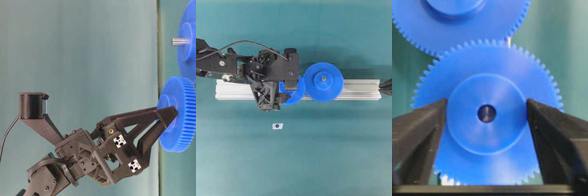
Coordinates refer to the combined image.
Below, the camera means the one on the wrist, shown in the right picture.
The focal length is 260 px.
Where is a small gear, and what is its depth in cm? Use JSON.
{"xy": [486, 134], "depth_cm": 16.0}
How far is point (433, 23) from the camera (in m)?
0.172
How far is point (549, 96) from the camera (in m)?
0.167
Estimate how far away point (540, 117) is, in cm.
12.9
